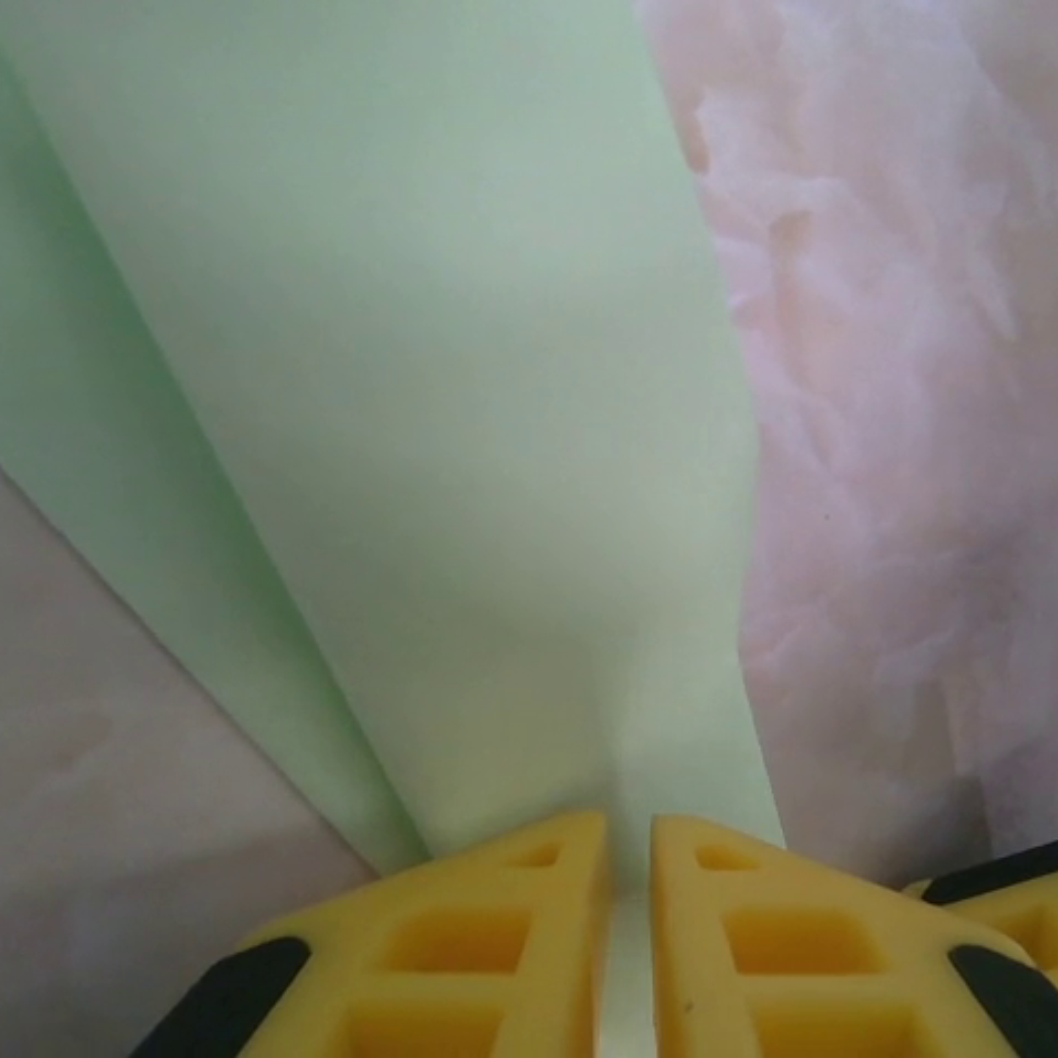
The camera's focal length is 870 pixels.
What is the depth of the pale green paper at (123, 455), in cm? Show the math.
Physical size ≈ 1.3 cm
Opposite edges: (37, 502), (192, 419)
Size in the image = √((192 − 37)² + (502 − 419)²) = 176 px
Distance from the camera = focal length × physical size ÷ size in the image = 870 × 1.3 ÷ 176 = 6.4 cm
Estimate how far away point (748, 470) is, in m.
0.109
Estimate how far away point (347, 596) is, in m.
0.080
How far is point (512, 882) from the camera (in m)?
0.073
